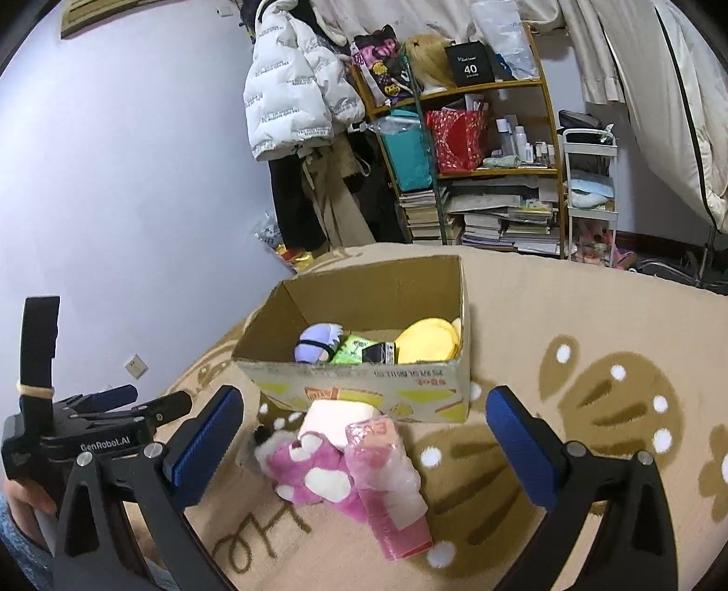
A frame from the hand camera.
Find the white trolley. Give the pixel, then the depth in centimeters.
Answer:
[590, 190], 69.7 centimeters
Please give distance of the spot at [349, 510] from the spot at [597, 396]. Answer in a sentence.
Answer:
The real-world distance between the spot at [349, 510] and the spot at [597, 396] is approximately 27.0 centimeters.
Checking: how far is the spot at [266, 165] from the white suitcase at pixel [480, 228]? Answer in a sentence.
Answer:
No white suitcase in view, so I can't say.
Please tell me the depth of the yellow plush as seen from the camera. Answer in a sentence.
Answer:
The yellow plush sits 30.0 centimeters from the camera.
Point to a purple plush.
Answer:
[314, 345]
